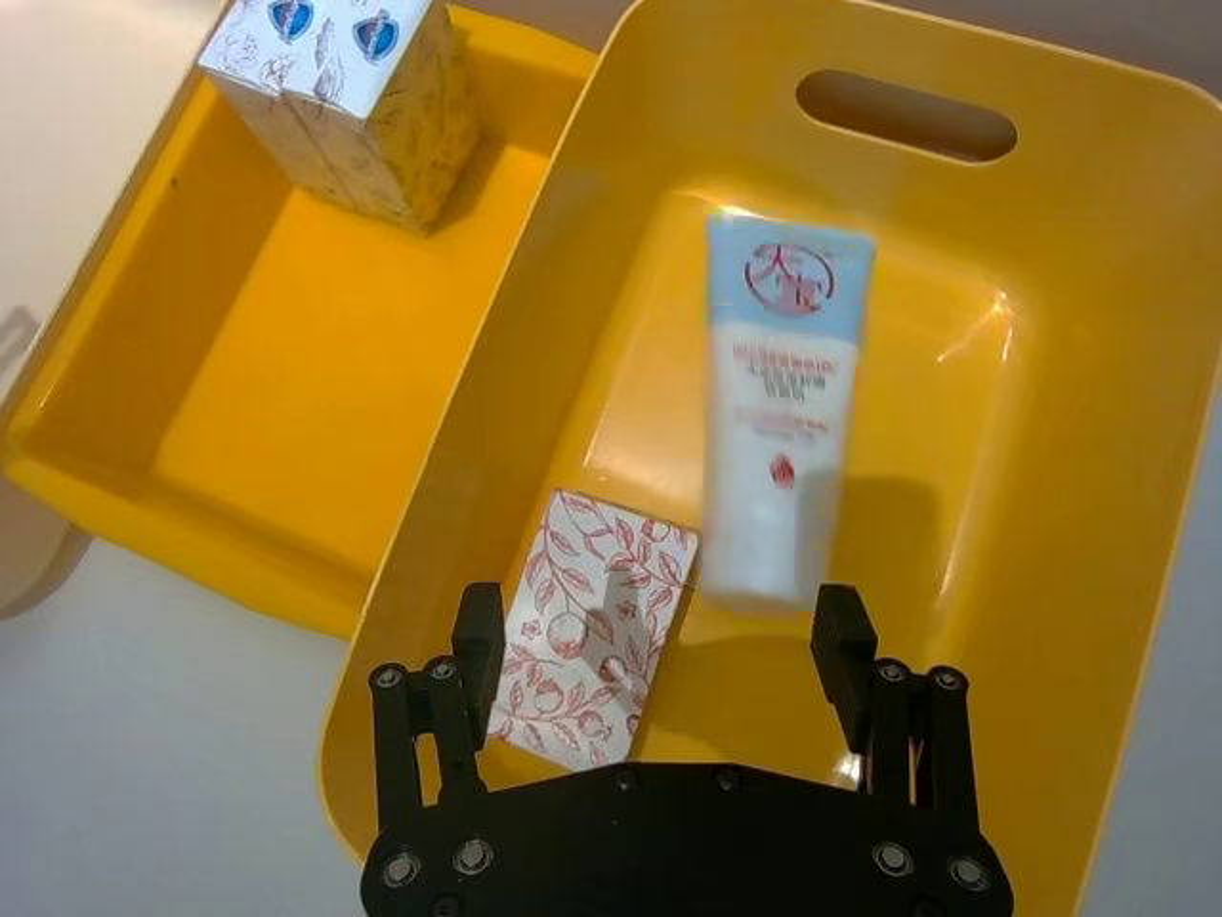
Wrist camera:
[request] Planning a pinch grasp on the light-blue squeeze tube: how wide is it? Roughly is fine.
[reply] Maybe 2 inches.
[request] what length is the light-blue squeeze tube
Roughly is fine.
[reply] Somewhere around 6 inches.
[request] What's the z-distance of the light-blue squeeze tube from the camera? Roughly is fine.
[reply] Roughly 11 inches.
